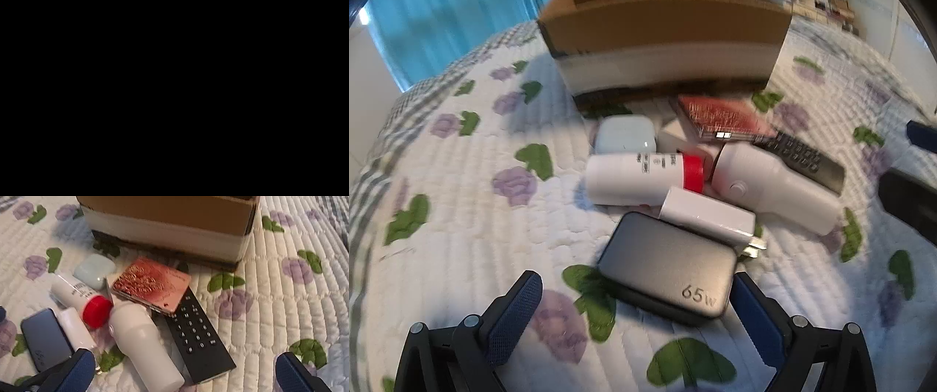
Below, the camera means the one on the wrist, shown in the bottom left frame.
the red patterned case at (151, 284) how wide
approx. 2.8 inches
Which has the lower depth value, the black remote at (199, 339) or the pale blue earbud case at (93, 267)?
the black remote
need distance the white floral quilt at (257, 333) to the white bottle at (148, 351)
approx. 4.3 inches
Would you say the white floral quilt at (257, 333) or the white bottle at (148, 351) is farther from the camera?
the white floral quilt
